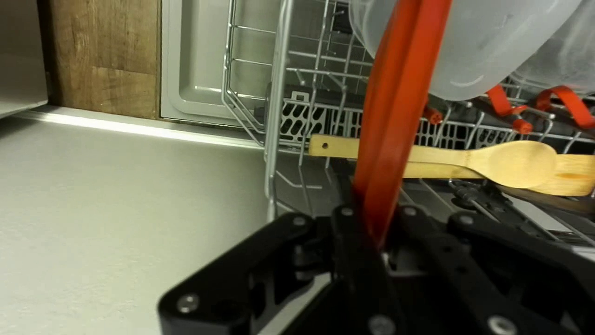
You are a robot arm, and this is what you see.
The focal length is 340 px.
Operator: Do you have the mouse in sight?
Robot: no
